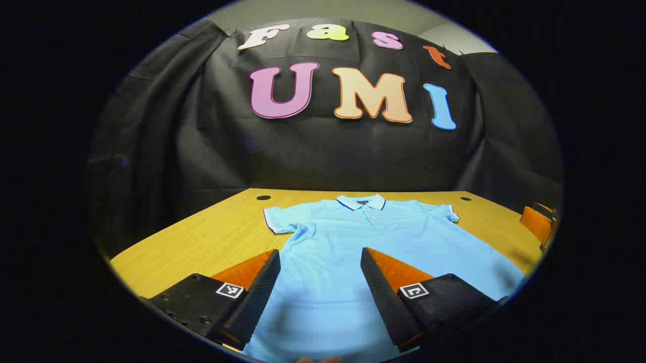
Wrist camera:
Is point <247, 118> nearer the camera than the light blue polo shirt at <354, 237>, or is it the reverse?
The light blue polo shirt at <354, 237>
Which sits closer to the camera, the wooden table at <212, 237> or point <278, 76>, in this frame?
The wooden table at <212, 237>
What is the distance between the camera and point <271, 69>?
538 mm
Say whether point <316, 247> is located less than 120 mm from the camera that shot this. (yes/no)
No
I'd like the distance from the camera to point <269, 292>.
95 mm
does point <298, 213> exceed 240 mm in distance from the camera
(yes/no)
Yes
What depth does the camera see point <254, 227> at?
330 mm
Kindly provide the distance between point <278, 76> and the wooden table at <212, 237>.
742 mm
